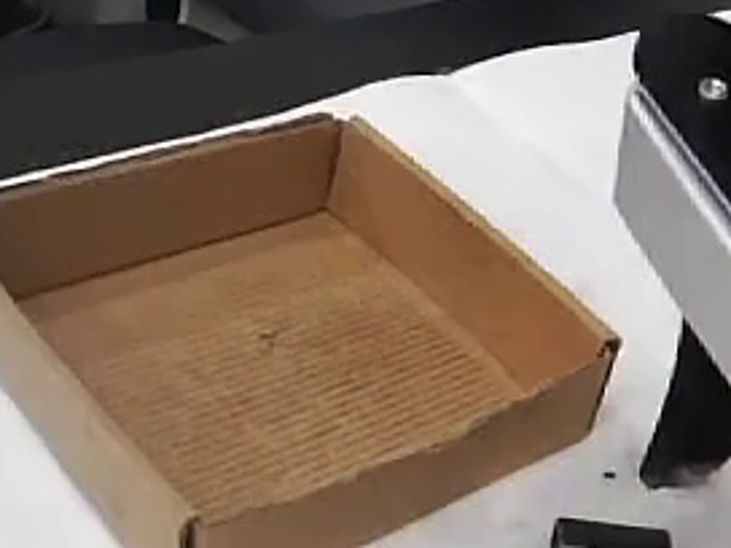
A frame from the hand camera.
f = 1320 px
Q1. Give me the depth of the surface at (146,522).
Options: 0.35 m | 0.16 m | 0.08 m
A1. 0.35 m

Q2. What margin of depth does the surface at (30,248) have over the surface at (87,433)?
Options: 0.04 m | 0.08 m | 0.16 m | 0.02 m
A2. 0.08 m

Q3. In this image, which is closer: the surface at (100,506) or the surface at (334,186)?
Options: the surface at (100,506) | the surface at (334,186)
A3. the surface at (100,506)

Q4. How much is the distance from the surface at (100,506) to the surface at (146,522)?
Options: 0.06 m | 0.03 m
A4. 0.03 m

